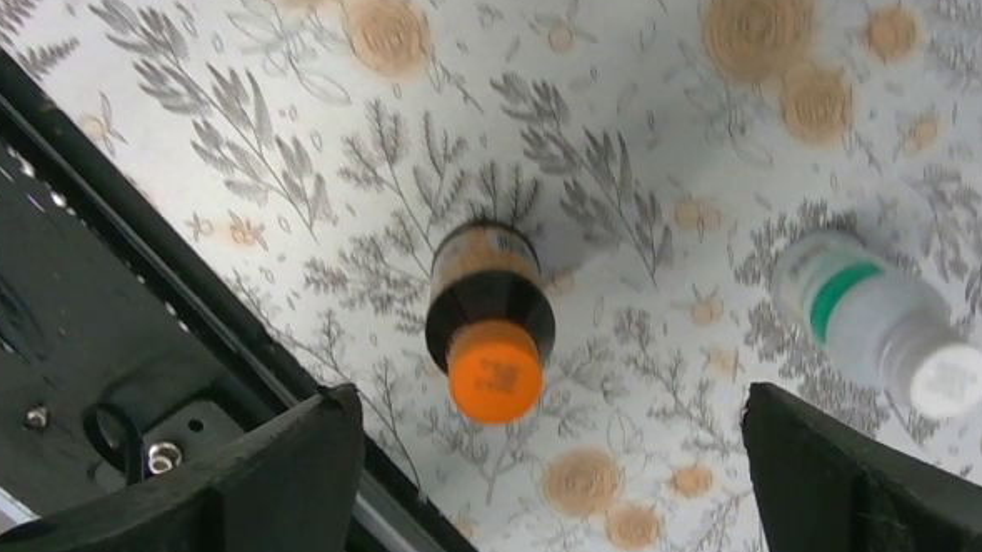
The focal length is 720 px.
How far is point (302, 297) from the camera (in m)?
0.302
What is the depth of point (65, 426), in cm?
30.5
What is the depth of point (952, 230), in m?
0.324
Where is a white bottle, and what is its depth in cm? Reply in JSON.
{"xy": [871, 314], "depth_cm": 25.5}
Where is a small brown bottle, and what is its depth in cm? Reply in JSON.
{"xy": [489, 322], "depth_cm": 22.4}
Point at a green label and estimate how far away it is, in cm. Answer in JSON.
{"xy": [857, 272], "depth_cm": 27.2}
